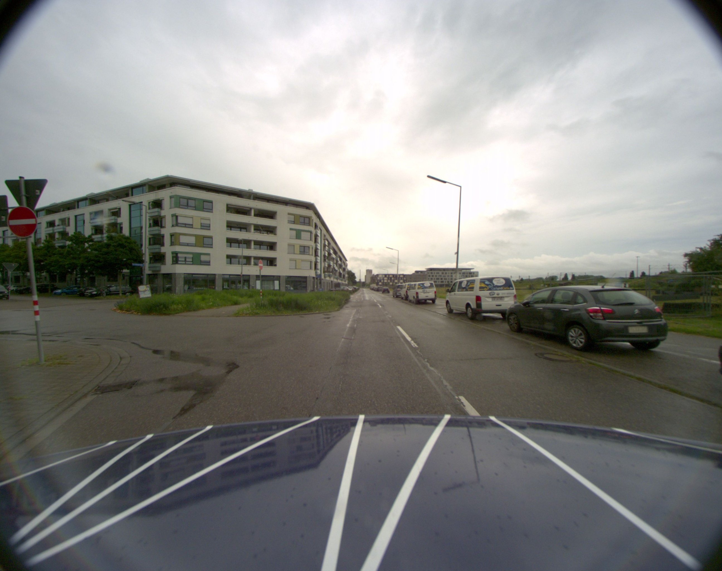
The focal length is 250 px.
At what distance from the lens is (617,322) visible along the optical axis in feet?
17.8

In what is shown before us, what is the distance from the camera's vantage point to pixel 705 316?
11.3 meters

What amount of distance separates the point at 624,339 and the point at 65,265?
180 feet

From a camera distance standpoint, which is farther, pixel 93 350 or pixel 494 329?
pixel 494 329

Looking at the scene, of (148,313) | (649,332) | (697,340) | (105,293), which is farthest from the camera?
(105,293)

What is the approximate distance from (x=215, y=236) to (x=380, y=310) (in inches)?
1368

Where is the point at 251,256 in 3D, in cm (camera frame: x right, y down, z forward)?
(-1931, -548, 4420)

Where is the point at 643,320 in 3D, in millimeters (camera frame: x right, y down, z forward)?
(5901, 666, 5328)

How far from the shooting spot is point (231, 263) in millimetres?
44095

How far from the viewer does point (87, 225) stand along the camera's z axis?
47.0m

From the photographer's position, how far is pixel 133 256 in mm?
32962

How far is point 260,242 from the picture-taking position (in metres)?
46.6

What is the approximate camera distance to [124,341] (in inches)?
309

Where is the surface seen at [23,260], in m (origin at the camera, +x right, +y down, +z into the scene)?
(-58.08, -4.78, 43.47)

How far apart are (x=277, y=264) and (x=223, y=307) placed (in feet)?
95.1

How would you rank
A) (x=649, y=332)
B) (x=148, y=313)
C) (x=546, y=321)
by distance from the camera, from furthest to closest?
1. (x=148, y=313)
2. (x=546, y=321)
3. (x=649, y=332)

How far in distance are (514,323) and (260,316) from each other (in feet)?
37.7

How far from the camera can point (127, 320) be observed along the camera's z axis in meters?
12.1

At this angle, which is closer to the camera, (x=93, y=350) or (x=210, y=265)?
(x=93, y=350)

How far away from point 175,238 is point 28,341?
1405 inches

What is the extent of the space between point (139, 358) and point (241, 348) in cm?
221

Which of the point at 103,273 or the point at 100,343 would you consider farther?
the point at 103,273

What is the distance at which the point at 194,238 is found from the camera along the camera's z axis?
3879 cm
